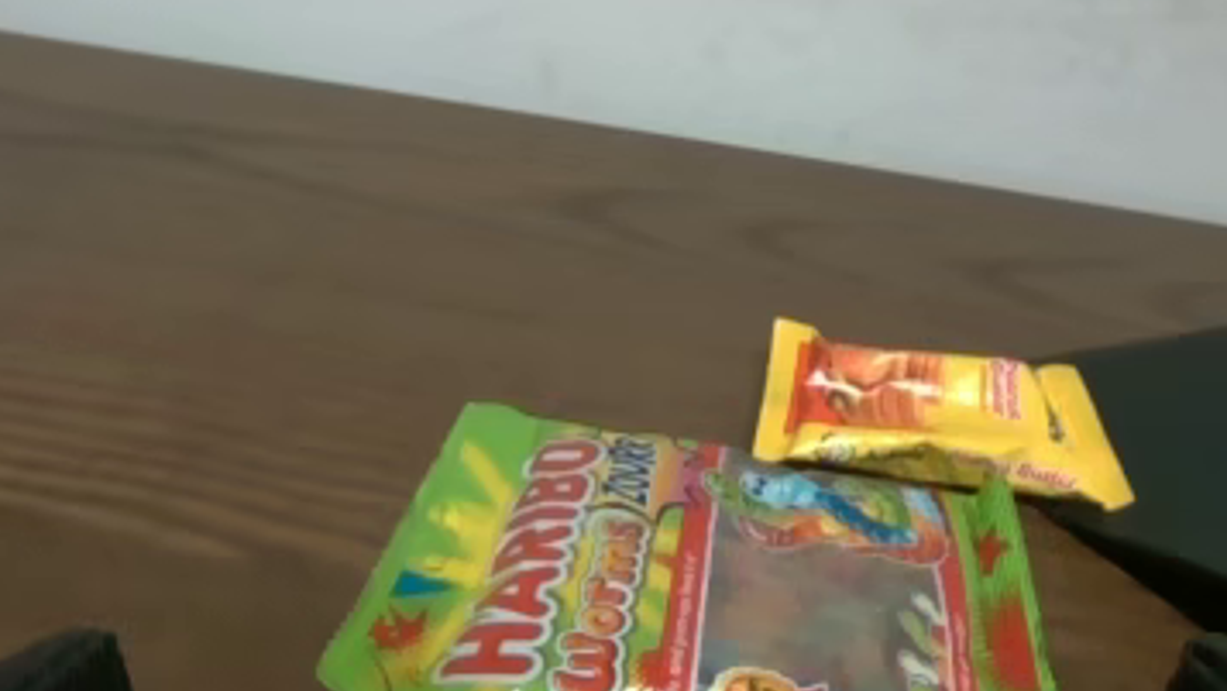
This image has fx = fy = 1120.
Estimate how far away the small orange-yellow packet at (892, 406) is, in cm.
39.7
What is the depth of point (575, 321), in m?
0.444
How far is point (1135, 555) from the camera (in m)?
0.356
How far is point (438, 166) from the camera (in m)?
0.544
